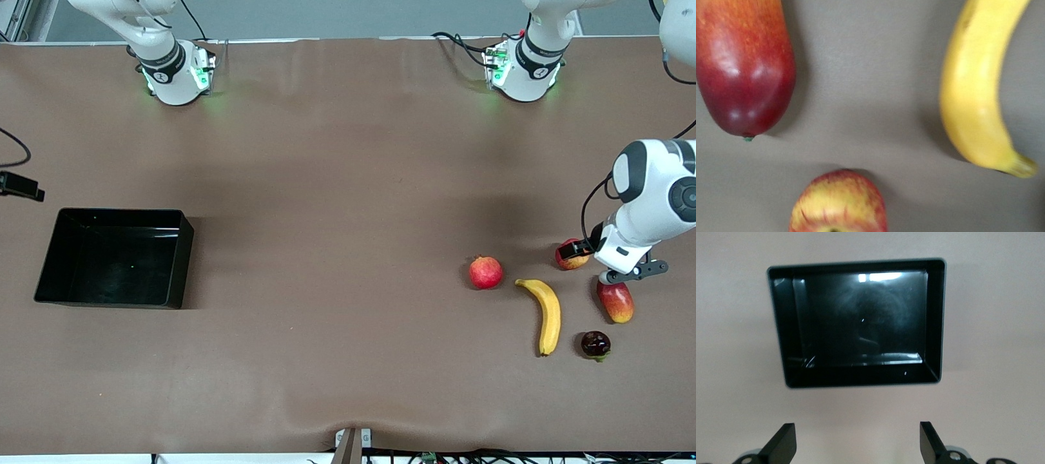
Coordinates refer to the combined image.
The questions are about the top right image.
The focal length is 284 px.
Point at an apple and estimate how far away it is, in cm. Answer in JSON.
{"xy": [838, 225], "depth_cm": 18.6}
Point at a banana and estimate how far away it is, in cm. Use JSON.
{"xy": [984, 78], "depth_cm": 18.6}
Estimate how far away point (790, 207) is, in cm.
25.3
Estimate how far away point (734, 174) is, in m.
0.250
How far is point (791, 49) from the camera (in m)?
0.197
